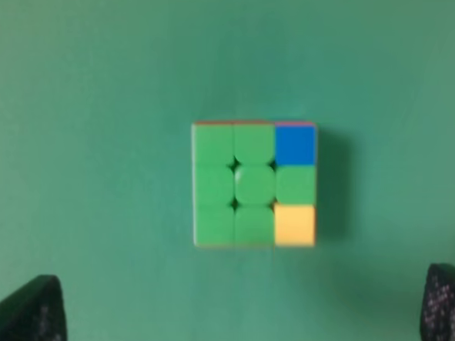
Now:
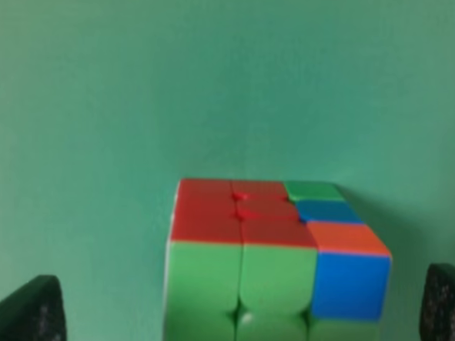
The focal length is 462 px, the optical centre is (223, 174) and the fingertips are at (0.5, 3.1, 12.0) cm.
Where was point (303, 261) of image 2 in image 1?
[267, 132]
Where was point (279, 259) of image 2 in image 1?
[254, 131]
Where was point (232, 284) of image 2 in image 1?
[230, 148]
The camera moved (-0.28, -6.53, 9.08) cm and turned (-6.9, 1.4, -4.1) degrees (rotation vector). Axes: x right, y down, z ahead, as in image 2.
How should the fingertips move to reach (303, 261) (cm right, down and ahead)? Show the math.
Same point in image 1: (267, 132)
Lens distortion: small
Corrected for the turn = (267, 132) rotated by (6.9, -1.4, 4.1) degrees = (261, 78)
Disparity in y = 78 - 261 = -183 px
Pixels from centre = 78 - 174 = -96 px
Depth = (focal length · move down - pixels from centre · move ahead) / disparity = (462 · (-6.53) - (-96) · 9.08) / (-183) = (-3016.86 - (-871.68)) / (-183) = -2145.18 / (-183) = 11.7 cm
Right of the camera = (x - centre x) · depth / focal length = (303 - 223) · 11.7 / 462 = 2.0 cm
Down from the camera = (y - centre y) · depth / focal length = (261 - 174) · 11.7 / 462 = 2.2 cm
Offset = (right, down, depth) - fingertips = (2.0, 2.2, 11.7) - (0.5, 3.1, 12.0) = (1.5, -0.9, -0.3) cm
Would the fingertips close on that exact spot? yes
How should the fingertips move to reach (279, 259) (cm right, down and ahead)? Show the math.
Same point in image 1: (254, 131)
Lens distortion: small
Corrected for the turn = (254, 131) rotated by (6.9, -1.4, 4.1) degrees = (248, 76)
Disparity in y = 76 - 259 = -183 px
Pixels from centre = 76 - 174 = -98 px
Depth = (focal length · move down - pixels from centre · move ahead) / disparity = (462 · (-6.53) - (-98) · 9.08) / (-183) = (-3016.86 - (-889.84)) / (-183) = -2127.02 / (-183) = 11.6 cm
Right of the camera = (x - centre x) · depth / focal length = (279 - 223) · 11.6 / 462 = 1.4 cm
Down from the camera = (y - centre y) · depth / focal length = (259 - 174) · 11.6 / 462 = 2.1 cm
Offset = (right, down, depth) - fingertips = (1.4, 2.1, 11.6) - (0.5, 3.1, 12.0) = (0.9, -1.0, -0.4) cm
Would the fingertips close on that exact spot? maybe
